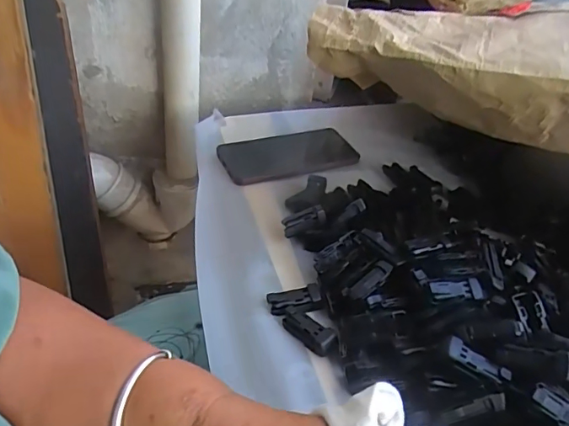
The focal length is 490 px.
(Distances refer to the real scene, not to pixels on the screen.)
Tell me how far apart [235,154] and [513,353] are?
0.376 m

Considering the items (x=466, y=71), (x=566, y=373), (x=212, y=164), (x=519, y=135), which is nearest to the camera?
(x=566, y=373)

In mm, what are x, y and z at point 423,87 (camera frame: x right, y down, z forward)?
(128, -116, 447)

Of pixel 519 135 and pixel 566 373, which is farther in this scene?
pixel 519 135

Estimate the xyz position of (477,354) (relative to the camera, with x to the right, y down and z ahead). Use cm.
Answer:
(13.5, 9.9, 34.0)

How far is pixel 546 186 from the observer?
531mm

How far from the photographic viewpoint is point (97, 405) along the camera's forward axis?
244mm

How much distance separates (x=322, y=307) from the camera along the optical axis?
1.395 feet

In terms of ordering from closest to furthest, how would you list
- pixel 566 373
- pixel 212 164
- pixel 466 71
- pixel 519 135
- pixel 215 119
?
pixel 566 373
pixel 466 71
pixel 519 135
pixel 212 164
pixel 215 119

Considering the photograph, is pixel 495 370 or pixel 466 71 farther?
pixel 466 71

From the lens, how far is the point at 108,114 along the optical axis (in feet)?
2.409

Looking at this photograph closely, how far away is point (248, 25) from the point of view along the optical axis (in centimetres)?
67.8

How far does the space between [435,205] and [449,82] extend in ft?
0.512

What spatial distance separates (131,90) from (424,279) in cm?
51.7

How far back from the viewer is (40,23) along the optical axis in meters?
0.604

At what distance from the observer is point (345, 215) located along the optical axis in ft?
1.596

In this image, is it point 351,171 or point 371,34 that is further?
point 351,171

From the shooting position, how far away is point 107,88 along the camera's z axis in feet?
2.299

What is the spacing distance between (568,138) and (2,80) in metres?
0.596

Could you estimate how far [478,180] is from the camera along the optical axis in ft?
1.938

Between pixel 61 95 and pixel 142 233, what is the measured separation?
270 millimetres

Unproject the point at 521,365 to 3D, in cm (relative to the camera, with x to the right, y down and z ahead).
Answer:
(16.2, 10.4, 33.2)

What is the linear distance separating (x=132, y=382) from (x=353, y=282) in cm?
21.5
